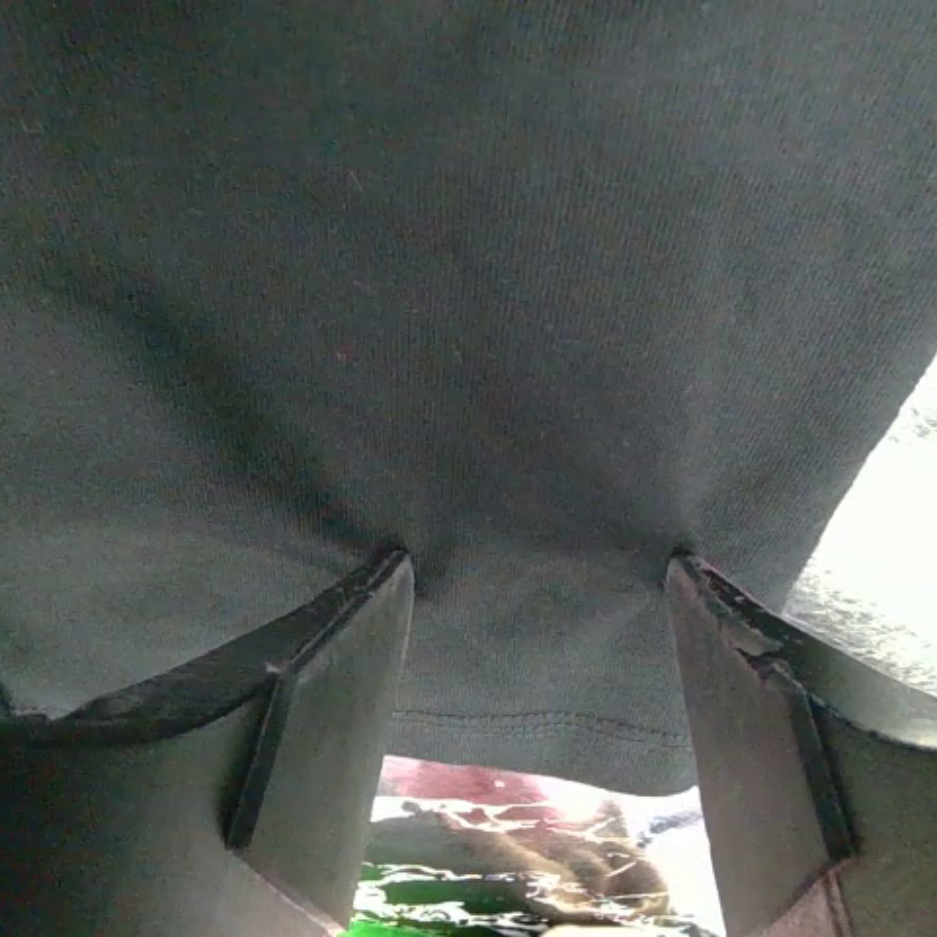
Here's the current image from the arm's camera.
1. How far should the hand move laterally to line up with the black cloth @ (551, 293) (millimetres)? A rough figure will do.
3 millimetres to the right
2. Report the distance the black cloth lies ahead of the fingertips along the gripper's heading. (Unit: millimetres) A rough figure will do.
7 millimetres
